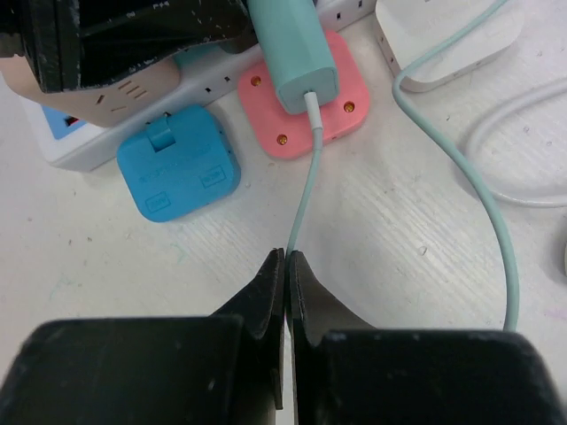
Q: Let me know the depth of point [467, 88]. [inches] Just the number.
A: 7.5
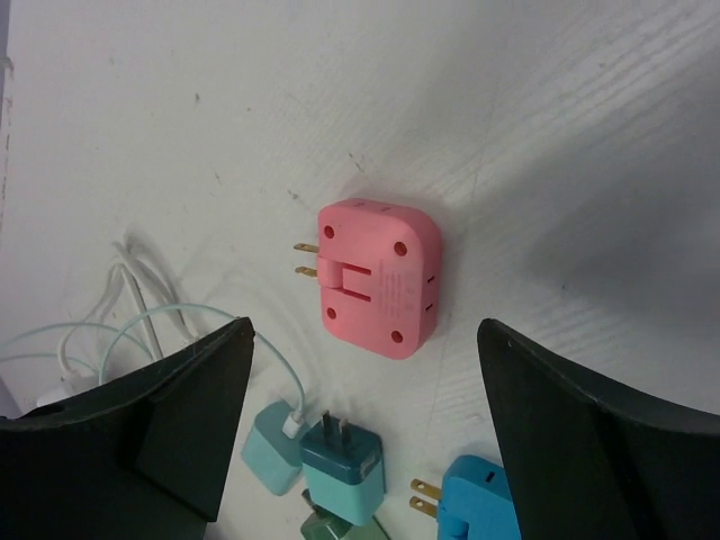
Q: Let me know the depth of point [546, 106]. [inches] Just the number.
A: 5.5
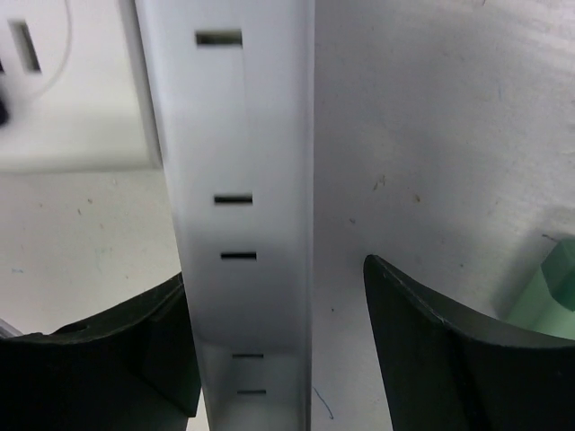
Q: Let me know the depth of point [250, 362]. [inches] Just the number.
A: 3.5
